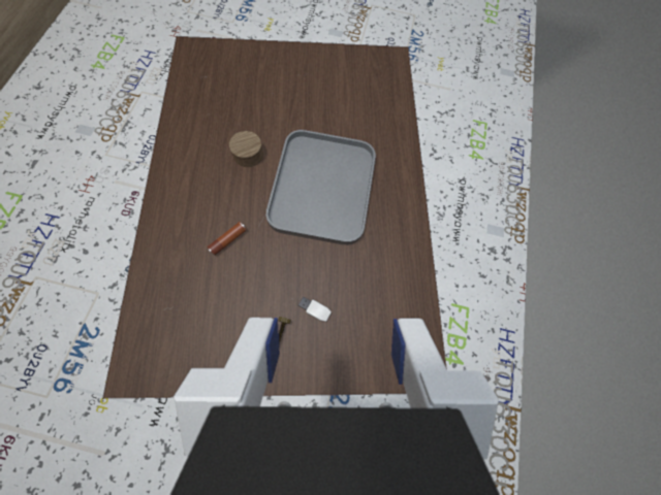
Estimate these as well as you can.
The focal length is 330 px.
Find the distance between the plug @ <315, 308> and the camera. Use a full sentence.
The plug @ <315, 308> lies at roughly 381 mm from the camera.
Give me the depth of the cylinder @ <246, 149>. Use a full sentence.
In this image, the depth of the cylinder @ <246, 149> is roughly 429 mm.
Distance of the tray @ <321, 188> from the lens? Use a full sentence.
The z-distance from the camera to the tray @ <321, 188> is 440 mm.
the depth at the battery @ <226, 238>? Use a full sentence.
The camera sees the battery @ <226, 238> at a depth of 397 mm.
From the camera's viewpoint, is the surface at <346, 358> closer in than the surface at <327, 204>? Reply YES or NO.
YES
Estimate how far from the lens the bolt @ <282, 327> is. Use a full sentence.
The picture puts the bolt @ <282, 327> at a depth of 371 mm.
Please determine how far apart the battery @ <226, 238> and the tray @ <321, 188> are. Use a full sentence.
The direct distance between the battery @ <226, 238> and the tray @ <321, 188> works out to 141 mm.
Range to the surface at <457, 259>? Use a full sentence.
The camera is separated from the surface at <457, 259> by 421 mm.
